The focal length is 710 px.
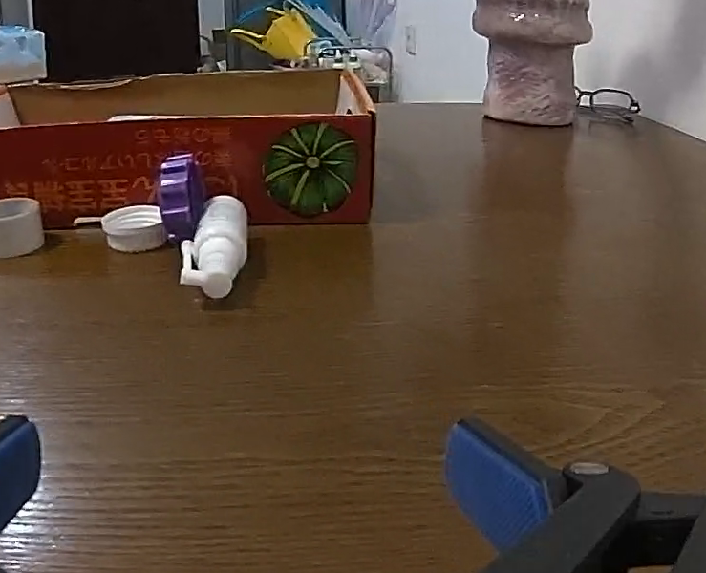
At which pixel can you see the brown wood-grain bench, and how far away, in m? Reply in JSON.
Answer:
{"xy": [340, 335], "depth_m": 0.316}

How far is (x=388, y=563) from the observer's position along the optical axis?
19.2 centimetres

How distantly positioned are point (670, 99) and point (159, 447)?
2.568 feet

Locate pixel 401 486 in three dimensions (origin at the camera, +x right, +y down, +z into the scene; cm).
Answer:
(1.7, 6.4, 22.3)

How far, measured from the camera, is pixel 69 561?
0.599 feet

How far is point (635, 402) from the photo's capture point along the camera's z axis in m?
0.266

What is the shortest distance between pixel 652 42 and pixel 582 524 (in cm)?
88.6

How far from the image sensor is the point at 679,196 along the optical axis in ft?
1.719

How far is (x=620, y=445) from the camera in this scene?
24.2 cm

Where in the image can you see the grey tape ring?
(8, 227)

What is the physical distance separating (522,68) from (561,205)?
0.976ft

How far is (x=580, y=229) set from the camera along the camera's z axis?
450 mm

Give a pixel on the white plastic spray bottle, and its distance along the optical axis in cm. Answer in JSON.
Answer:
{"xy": [218, 244], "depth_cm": 34.7}

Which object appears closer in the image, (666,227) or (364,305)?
(364,305)

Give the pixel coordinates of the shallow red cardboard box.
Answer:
(139, 182)

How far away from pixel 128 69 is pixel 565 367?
15.983 feet

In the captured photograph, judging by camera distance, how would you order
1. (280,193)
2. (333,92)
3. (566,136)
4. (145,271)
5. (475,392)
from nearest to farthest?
(475,392) → (145,271) → (280,193) → (333,92) → (566,136)

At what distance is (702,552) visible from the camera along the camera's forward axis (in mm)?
70

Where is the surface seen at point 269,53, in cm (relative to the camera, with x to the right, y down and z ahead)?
(-32.5, -95.6, 279.5)

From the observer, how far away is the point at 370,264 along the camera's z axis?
1.274 ft

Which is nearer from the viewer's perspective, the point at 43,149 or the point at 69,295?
the point at 69,295
